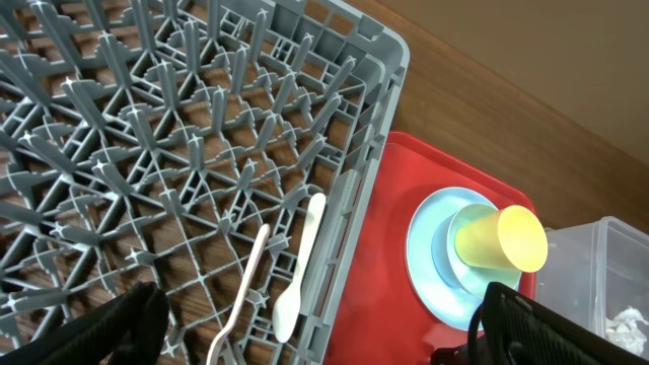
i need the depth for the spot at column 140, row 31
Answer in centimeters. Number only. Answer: 33.4
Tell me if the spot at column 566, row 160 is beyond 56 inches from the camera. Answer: nope
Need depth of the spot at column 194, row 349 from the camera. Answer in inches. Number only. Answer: 12.4
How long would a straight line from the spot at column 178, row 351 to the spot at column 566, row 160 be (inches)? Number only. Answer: 25.6
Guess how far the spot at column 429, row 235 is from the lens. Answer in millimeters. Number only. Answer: 434
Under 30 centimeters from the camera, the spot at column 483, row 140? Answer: nope
